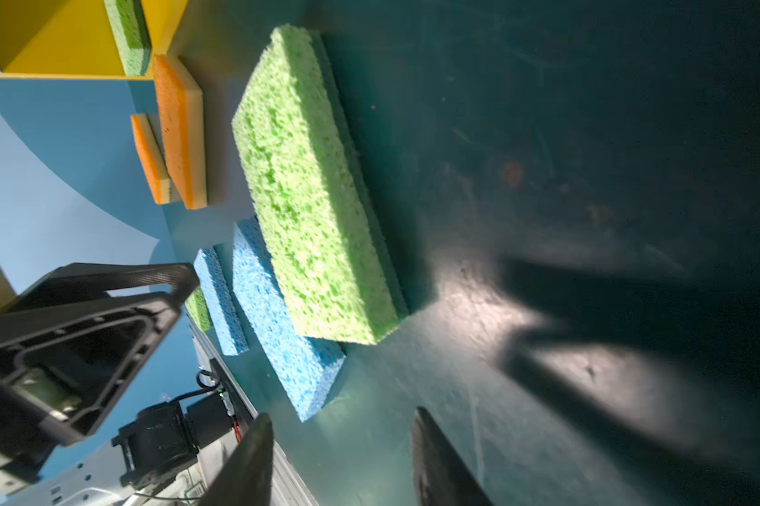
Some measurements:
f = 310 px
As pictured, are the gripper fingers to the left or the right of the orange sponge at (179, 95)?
Right
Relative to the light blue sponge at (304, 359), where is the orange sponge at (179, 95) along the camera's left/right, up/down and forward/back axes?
Left by 10.5 centimetres, up by 17.4 centimetres, forward by 6.6 centimetres
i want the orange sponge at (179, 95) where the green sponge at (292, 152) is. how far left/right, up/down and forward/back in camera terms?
Right by 10.6 centimetres, down by 8.0 centimetres, back by 12.3 centimetres
